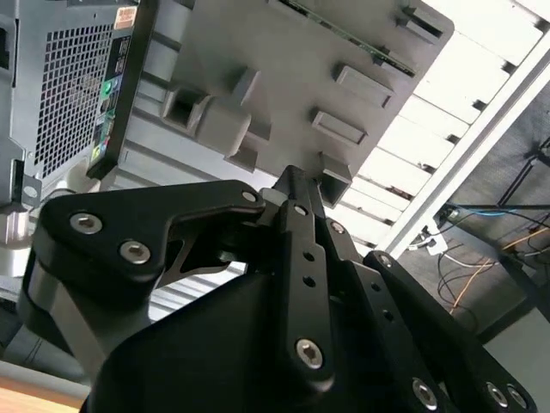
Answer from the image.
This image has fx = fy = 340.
closer to camera: pixel column 153, row 129 or the point near column 337, row 32? the point near column 337, row 32
Between pixel column 220, row 140 and the point near column 284, row 52, which is at greater depth? the point near column 284, row 52
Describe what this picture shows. A black robotic gripper with metal screws is in front of a grey panel with raised holders on a slatted light surface, with a ported metal computer case at the upper left and loose cables at the right.
delta depth pixel column 205, row 83 vs pixel column 205, row 140? 12 centimeters
Estimate the distance between the camera and pixel column 90, row 297. 7 centimeters
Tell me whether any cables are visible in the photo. Yes, several thin cables can be seen on the right side.
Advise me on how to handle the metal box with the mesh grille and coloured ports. Hold it by its solid metal edges and avoid pressing on the ports or the mesh grille.
